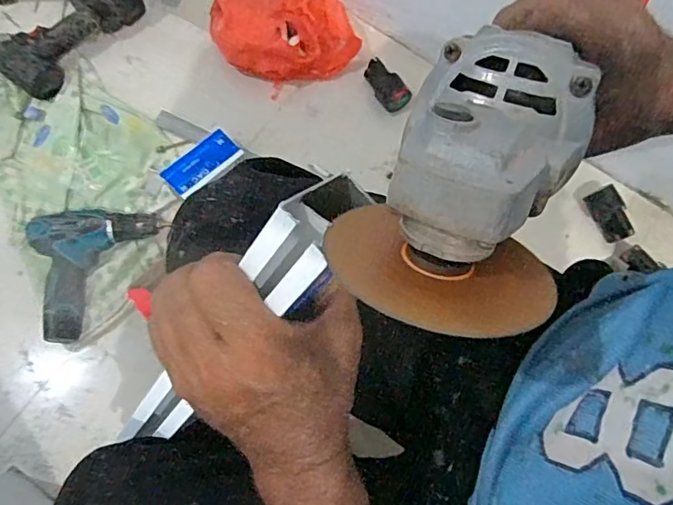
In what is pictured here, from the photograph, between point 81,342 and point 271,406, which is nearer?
point 271,406

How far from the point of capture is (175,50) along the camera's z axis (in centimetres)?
89.7

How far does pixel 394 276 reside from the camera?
21.4 cm

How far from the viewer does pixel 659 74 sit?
29.9 centimetres

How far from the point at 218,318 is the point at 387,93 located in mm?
689

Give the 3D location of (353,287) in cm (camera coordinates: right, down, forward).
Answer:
(0.7, 1.4, 20.2)

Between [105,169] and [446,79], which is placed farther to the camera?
[105,169]

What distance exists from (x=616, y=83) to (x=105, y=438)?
0.721 metres

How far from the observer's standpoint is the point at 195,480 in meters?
0.348

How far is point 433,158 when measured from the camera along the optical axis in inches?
7.68

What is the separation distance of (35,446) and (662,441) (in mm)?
753

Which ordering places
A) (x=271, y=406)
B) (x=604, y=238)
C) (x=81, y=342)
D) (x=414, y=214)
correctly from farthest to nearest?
(x=604, y=238)
(x=81, y=342)
(x=271, y=406)
(x=414, y=214)

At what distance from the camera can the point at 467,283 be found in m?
0.216

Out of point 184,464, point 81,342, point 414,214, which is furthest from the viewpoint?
point 81,342

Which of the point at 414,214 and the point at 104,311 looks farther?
the point at 104,311

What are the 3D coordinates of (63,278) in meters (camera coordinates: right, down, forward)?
(-0.389, 0.038, 0.734)

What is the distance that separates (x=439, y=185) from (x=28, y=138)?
0.830m

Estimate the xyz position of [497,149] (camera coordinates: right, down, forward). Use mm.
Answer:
(58, -37, 193)

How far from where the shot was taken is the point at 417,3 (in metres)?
0.823

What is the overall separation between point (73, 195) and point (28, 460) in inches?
15.20

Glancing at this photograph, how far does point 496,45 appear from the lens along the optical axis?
0.706ft

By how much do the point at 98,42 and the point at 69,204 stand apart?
11.34 inches

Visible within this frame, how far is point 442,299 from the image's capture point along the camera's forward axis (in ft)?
0.672
